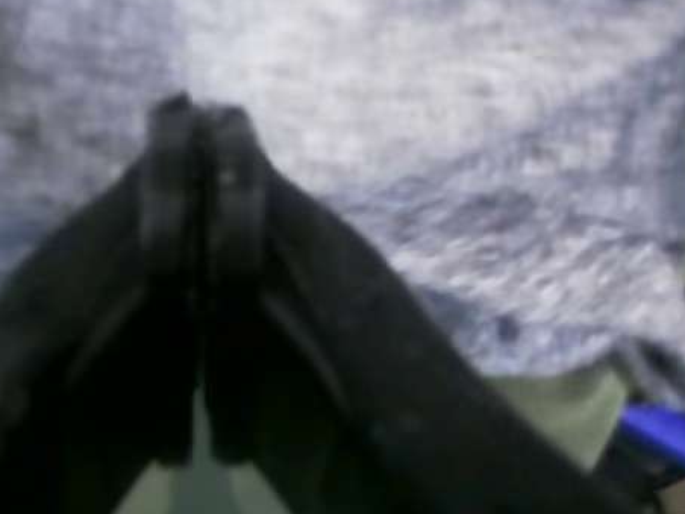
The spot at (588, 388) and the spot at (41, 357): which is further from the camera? spot at (588, 388)
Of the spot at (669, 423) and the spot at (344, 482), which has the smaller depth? spot at (344, 482)
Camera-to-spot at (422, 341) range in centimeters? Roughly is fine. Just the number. 8
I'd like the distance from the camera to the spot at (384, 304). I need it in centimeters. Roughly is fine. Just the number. 8
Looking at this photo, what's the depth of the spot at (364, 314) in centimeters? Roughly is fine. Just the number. 8
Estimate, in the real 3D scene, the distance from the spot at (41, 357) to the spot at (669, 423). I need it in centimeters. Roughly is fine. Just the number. 20
